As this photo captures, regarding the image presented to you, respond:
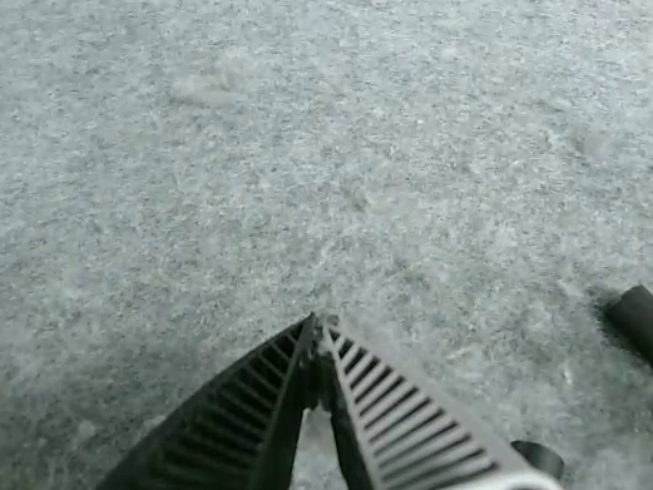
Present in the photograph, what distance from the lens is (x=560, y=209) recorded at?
24.8 centimetres

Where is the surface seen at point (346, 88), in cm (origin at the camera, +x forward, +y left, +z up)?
(29.6, -1.1, 8.2)

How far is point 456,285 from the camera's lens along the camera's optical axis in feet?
0.723

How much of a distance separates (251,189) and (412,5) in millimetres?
183

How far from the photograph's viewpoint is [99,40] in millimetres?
311

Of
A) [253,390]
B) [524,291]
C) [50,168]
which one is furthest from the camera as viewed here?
[50,168]

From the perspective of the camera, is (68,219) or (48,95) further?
(48,95)

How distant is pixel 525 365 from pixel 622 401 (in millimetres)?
34

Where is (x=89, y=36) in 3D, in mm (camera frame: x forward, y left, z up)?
(312, 127, 112)

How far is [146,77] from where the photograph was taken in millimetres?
293

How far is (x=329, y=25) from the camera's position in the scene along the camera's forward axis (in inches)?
13.05

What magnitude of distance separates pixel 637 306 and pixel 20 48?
1.040 ft

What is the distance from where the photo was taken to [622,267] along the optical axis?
0.753 ft

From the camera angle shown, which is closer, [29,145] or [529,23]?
[29,145]

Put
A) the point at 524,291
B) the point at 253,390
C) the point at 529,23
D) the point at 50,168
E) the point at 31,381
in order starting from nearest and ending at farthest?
the point at 253,390, the point at 31,381, the point at 524,291, the point at 50,168, the point at 529,23

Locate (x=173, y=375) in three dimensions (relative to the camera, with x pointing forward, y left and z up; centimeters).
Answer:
(19.2, 5.1, -4.4)

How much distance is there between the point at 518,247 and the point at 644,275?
5.2 cm

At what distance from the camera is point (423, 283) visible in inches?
8.66

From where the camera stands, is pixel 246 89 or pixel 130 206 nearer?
pixel 130 206

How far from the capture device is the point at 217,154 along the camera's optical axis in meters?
0.260

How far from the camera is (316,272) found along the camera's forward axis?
0.221 meters

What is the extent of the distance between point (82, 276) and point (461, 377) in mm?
144

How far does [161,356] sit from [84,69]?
174 mm
